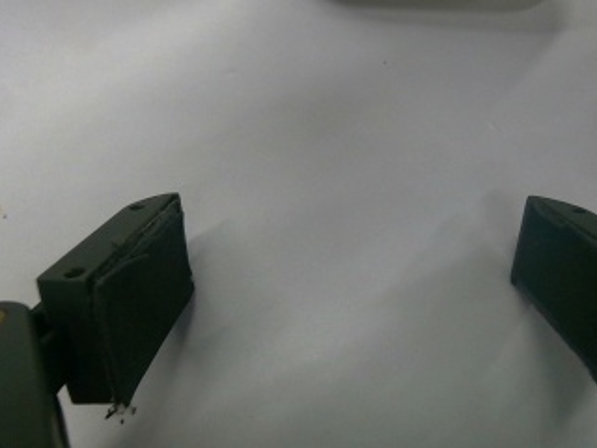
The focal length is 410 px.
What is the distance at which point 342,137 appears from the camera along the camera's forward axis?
119 mm

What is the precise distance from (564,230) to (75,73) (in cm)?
14.4

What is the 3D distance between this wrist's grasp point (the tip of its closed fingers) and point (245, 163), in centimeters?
3.8

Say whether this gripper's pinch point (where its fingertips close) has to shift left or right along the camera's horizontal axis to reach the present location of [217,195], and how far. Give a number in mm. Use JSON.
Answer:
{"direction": "left", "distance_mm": 40}

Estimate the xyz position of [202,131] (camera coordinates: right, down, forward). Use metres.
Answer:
(-0.028, -0.027, 0.122)

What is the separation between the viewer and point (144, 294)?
0.07 meters

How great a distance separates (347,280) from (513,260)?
0.04 m

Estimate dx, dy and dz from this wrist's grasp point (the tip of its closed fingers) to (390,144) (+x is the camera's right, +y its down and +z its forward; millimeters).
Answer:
(9, -25, 7)

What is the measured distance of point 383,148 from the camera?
117 millimetres

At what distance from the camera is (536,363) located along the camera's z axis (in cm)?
9.0

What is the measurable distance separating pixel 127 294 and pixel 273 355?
3.8 cm

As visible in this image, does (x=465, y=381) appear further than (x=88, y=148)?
No

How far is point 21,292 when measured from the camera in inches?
4.08

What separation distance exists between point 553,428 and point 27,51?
7.28 inches

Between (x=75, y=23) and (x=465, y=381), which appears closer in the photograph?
(x=465, y=381)

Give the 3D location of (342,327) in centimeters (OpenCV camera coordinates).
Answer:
(1.1, 2.5, 9.6)

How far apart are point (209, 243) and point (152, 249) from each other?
3.0cm

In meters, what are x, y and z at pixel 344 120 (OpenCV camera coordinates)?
(0.014, -0.031, 0.121)

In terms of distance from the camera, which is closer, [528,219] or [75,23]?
[528,219]

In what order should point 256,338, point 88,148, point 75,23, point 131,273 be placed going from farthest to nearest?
point 75,23
point 88,148
point 256,338
point 131,273

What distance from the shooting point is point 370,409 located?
0.09 metres

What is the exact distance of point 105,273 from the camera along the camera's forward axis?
66 millimetres

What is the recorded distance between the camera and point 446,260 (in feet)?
0.33

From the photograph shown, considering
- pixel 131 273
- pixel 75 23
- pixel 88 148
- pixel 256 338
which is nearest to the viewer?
pixel 131 273

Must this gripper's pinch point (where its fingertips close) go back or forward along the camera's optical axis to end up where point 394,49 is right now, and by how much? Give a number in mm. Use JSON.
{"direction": "forward", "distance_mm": 22}

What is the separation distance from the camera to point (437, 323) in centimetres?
9.5
